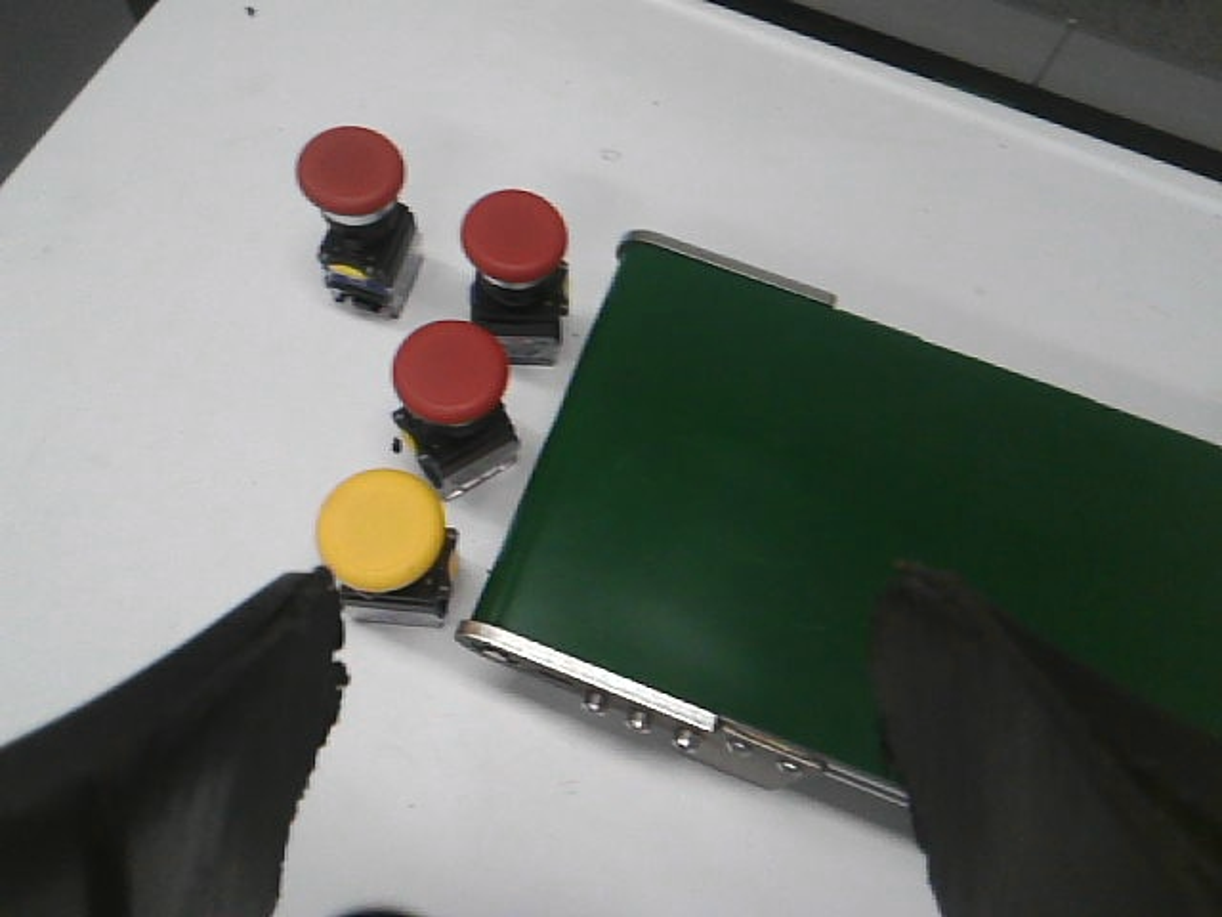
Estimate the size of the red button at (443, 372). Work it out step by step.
True span ≈ 3.7 cm
Edges: (392, 372), (506, 372)
Span in pixels = 506 - 392 = 114 px
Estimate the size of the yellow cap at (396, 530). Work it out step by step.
True span ≈ 3.7 cm
Edges: (317, 530), (443, 530)
Span in pixels = 443 - 317 = 126 px
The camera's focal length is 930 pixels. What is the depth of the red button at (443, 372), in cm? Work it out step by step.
Distance from the camera = focal length · true span / span in pixels = 930 · 3.7 / 114 = 30.2 cm
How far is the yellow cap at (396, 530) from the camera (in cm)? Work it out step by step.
Distance from the camera = focal length · true span / span in pixels = 930 · 3.7 / 126 = 27.3 cm
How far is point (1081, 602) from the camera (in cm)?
29.8
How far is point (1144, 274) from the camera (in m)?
0.443
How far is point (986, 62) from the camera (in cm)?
47.4
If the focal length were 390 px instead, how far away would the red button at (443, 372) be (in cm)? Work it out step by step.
Distance from the camera = focal length · true span / span in pixels = 390 · 3.7 / 114 = 12.7 cm
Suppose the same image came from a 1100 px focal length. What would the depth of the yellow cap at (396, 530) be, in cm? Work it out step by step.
Distance from the camera = focal length · true span / span in pixels = 1100 · 3.7 / 126 = 32.3 cm
